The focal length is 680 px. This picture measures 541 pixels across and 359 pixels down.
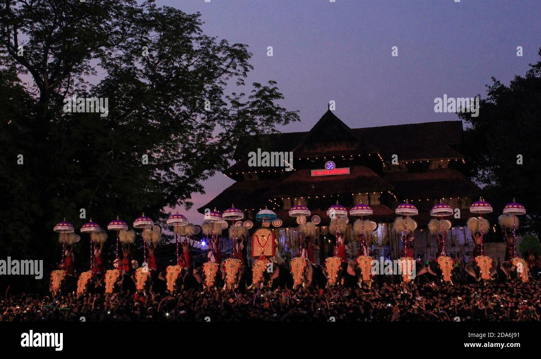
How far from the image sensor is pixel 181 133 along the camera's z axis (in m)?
32.9

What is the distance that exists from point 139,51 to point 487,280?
19.0 m

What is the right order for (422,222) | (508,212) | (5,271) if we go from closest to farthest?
(508,212)
(5,271)
(422,222)

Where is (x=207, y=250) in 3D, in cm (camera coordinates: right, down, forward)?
(-324, 365, 3506)

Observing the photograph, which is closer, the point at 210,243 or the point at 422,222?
the point at 210,243

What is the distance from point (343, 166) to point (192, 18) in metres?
10.5

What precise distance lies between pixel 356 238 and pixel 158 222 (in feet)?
34.2

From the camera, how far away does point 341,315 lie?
15484mm

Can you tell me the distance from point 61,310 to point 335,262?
8.53 metres

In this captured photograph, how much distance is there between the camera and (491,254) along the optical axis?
31422 mm

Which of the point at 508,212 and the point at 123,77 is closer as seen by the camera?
the point at 508,212

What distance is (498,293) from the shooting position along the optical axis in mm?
17953

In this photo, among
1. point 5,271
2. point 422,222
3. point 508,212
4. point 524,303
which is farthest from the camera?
point 422,222

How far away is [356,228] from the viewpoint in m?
24.3

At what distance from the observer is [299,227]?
27.5 meters

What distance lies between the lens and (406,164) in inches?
1432

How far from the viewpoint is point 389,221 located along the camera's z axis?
32062mm

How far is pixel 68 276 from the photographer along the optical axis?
82.7 feet

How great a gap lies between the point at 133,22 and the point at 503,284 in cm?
2057

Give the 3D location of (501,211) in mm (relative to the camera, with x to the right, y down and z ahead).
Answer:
(11073, 1558, 32781)

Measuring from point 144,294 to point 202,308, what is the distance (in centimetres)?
527

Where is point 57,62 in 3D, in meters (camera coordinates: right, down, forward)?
(-9.65, -5.32, 30.95)

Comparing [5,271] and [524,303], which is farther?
[5,271]
